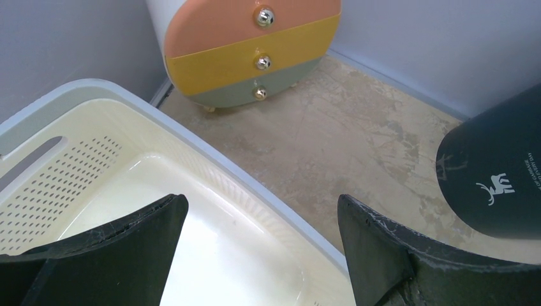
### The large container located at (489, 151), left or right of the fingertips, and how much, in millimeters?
315mm to the right, approximately.

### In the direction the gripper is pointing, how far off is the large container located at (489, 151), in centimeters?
Something like 18.2cm.

